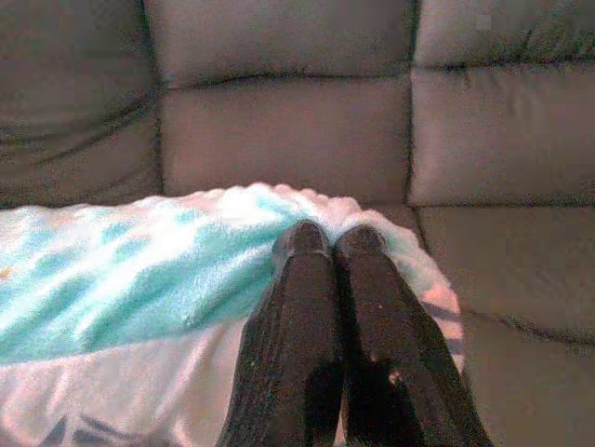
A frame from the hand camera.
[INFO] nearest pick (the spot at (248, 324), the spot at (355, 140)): The spot at (248, 324)
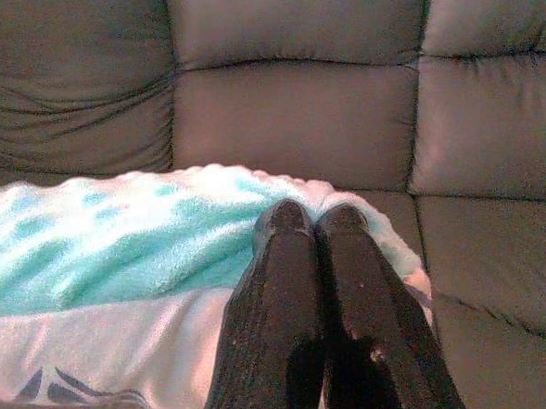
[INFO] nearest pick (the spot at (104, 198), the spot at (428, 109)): The spot at (104, 198)
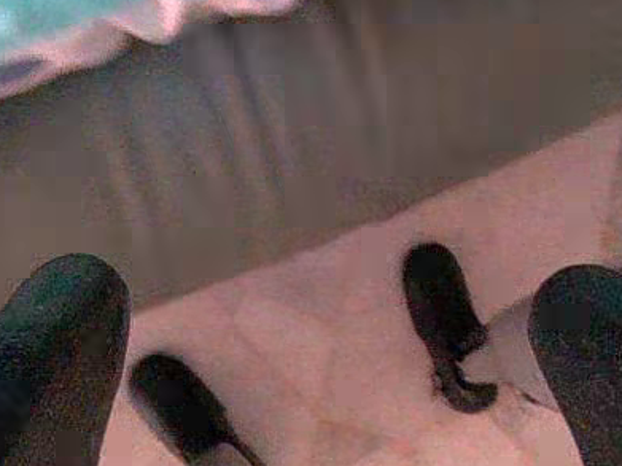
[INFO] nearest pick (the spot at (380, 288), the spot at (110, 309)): The spot at (110, 309)
